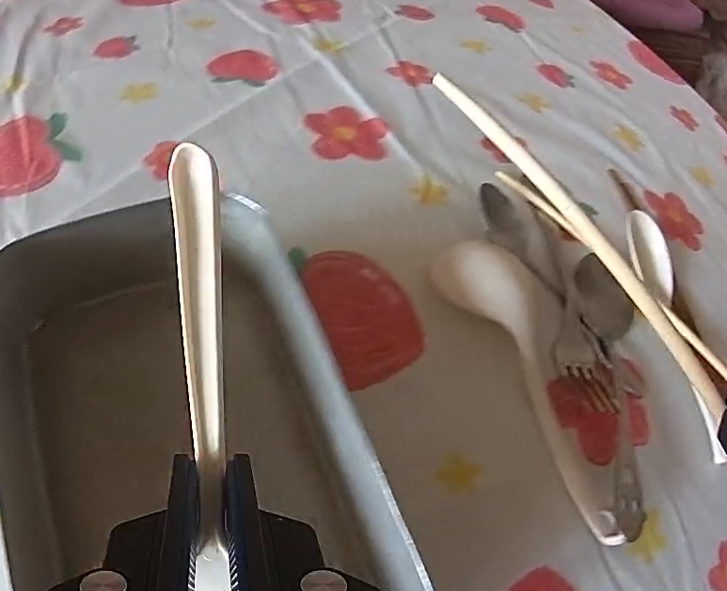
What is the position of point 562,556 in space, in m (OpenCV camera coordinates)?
(0.094, 0.109, 0.226)

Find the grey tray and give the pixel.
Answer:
[63, 403]

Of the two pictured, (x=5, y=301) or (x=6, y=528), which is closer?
(x=6, y=528)

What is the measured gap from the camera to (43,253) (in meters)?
0.215

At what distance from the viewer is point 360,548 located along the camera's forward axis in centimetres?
21.0

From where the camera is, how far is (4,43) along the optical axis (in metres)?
0.382

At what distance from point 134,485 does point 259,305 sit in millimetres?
100

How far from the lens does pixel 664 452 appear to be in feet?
0.873

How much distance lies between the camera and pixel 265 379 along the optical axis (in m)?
0.246

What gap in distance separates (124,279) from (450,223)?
17.9cm

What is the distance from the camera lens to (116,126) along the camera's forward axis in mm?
332

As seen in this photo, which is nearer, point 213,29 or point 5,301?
point 5,301

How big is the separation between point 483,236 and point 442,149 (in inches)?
2.90

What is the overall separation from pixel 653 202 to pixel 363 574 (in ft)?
1.065

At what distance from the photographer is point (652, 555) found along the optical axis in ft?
0.762

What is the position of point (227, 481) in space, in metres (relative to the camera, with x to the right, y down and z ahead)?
(-0.026, 0.037, 0.107)

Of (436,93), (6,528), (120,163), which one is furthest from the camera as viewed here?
(436,93)

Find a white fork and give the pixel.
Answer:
[199, 348]

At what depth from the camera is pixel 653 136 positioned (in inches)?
17.23
